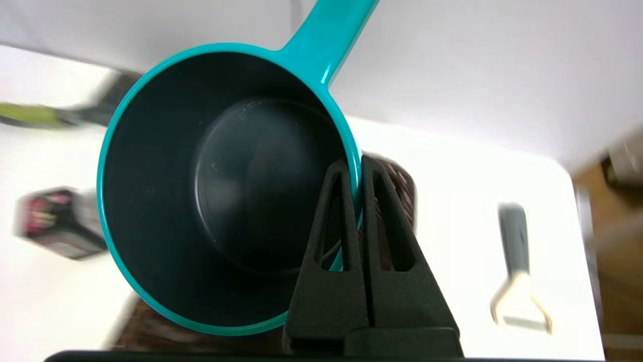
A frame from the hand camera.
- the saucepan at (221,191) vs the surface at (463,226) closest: the saucepan at (221,191)
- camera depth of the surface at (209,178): 210 mm
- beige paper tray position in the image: not in the image
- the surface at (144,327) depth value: 245 mm
